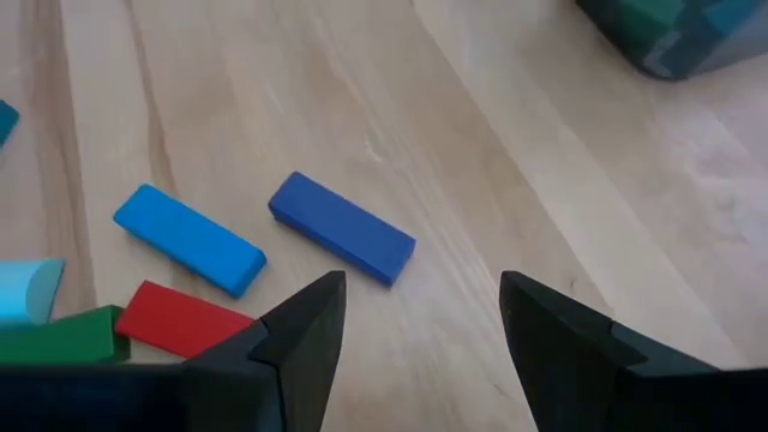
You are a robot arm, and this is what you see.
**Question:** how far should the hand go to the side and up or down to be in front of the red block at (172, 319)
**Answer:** The move is 10.5 centimeters left and 4.7 centimeters down.

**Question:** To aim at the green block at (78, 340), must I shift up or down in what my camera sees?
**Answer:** Down in the wrist-cam view.

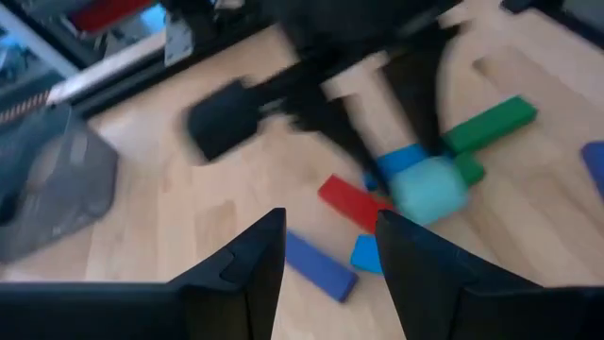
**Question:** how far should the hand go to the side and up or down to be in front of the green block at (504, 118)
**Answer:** The move is 15.6 centimeters right and 1.2 centimeters up.

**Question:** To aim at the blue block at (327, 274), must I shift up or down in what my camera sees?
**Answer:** Down in the wrist-cam view.

